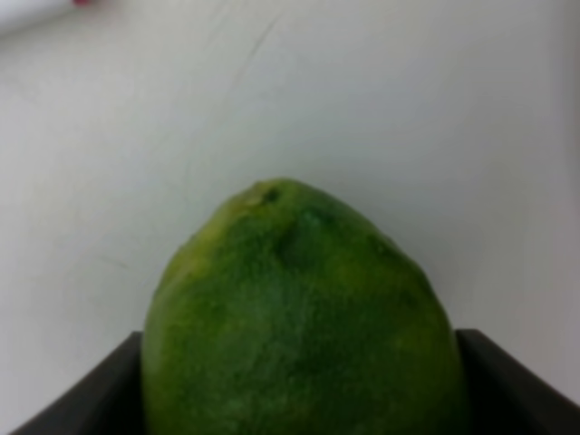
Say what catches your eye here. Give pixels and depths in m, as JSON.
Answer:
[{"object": "pebbly light green round fruit", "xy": [298, 317], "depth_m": 0.083}]

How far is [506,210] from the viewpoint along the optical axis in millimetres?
144

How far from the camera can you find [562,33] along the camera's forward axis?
0.431ft

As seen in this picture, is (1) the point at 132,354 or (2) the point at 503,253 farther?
(2) the point at 503,253

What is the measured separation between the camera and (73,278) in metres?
0.128

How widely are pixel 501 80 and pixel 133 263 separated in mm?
98

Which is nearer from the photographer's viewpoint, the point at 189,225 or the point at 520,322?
the point at 189,225

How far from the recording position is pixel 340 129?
0.423 ft

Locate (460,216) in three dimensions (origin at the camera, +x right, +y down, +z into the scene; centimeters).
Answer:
(4.4, -0.1, 14.2)

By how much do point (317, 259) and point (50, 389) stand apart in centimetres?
5.0

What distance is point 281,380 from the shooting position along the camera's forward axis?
0.081 m

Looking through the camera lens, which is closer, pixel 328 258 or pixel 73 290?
pixel 328 258

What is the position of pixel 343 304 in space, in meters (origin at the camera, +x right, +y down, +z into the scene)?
(0.008, 0.013, 0.085)

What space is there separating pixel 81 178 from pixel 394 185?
73 millimetres

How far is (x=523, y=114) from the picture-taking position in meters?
0.137

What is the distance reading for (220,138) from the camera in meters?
0.124

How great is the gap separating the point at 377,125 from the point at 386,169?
1.1cm

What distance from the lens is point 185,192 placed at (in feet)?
0.415
